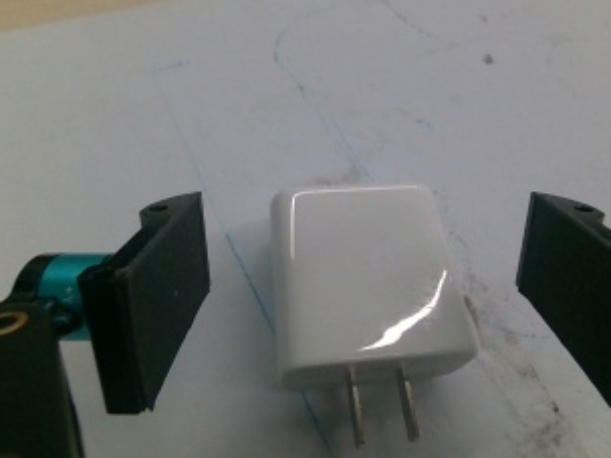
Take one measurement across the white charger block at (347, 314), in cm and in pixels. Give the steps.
True size ≈ 4.9 cm
Endpoints: (273, 316), (468, 313)
Size in the image = √((468 − 273)² + (316 − 313)²) = 195 px
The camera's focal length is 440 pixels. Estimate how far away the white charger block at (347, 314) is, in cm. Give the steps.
Depth = focal length × true size / size in the image = 440 × 4.9 / 195 = 11.1 cm
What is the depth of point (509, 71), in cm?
20.2
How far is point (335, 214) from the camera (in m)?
0.121
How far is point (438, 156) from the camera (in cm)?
16.9
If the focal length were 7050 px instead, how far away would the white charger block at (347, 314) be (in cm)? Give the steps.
Depth = focal length × true size / size in the image = 7050 × 4.9 / 195 = 177.2 cm
